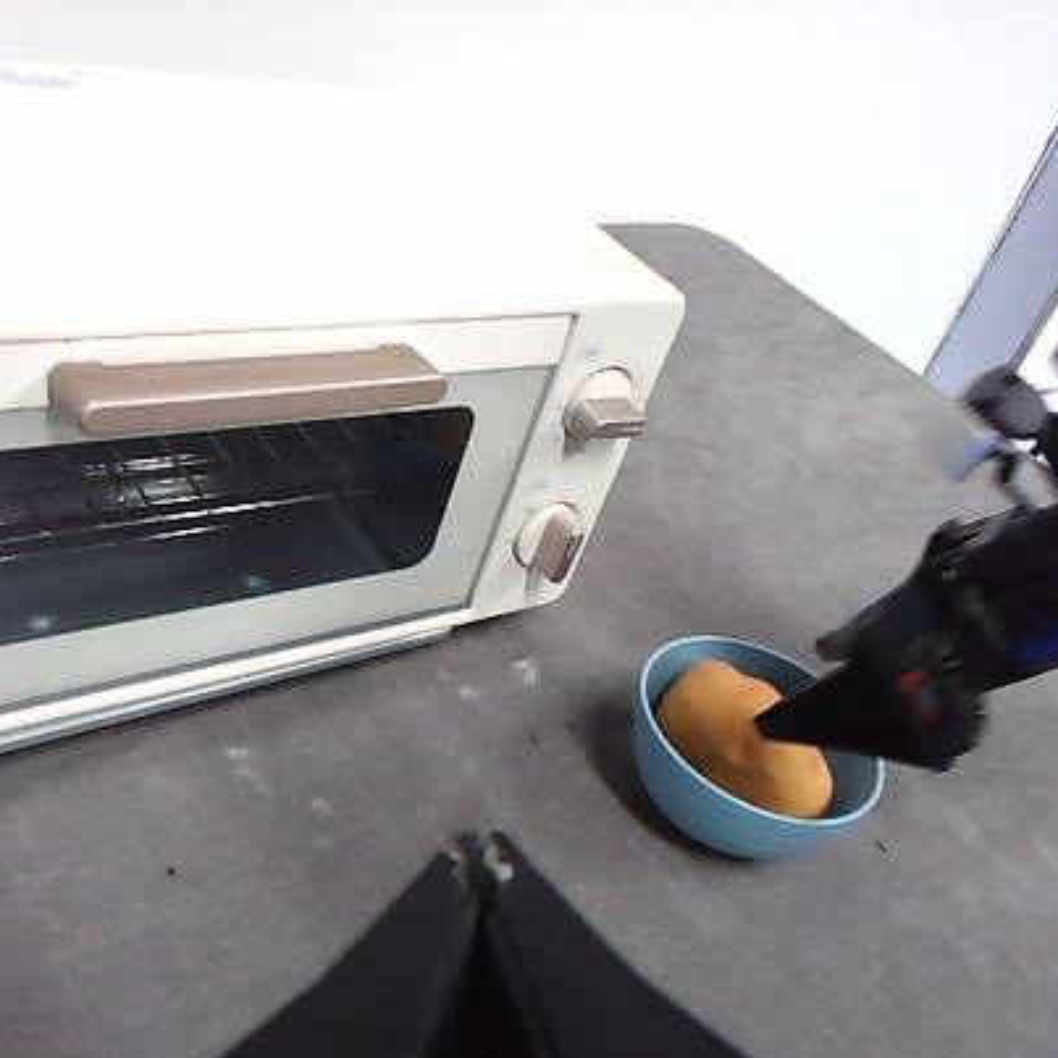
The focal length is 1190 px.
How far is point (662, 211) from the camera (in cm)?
121.8
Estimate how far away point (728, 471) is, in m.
0.86
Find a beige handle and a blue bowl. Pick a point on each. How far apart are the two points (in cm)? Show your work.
Beige handle: at (119, 400), depth ~ 36.3 cm
Blue bowl: at (712, 815), depth ~ 53.2 cm
Gap across the image ~ 26.2 cm
Depth gap = 53.2 - 36.3 = 16.9 cm
Total distance = sqrt(gap across the image**2 + depth gap**2) = sqrt(26.2**2 + 16.9**2) = 31.2 cm
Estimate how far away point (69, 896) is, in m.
0.45
